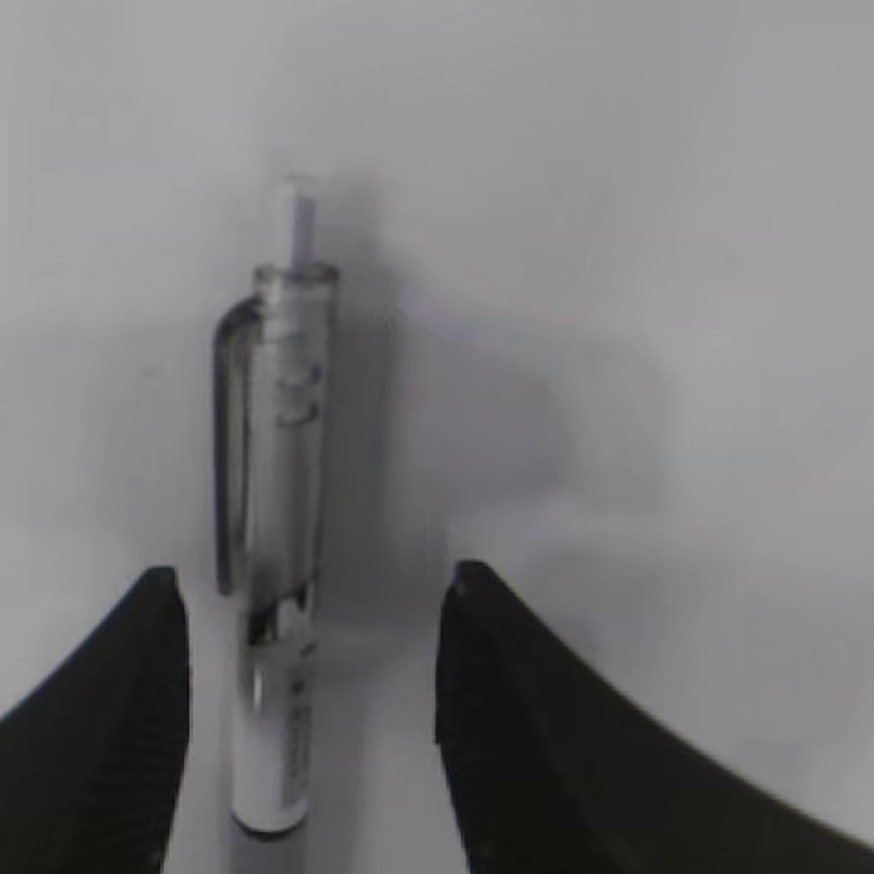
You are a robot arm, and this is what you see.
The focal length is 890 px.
Input: Is the gap between the fingertips and the grey pen located at (x=274, y=337) smaller than 0.06 m?
[A] Yes [B] No
Output: [A]
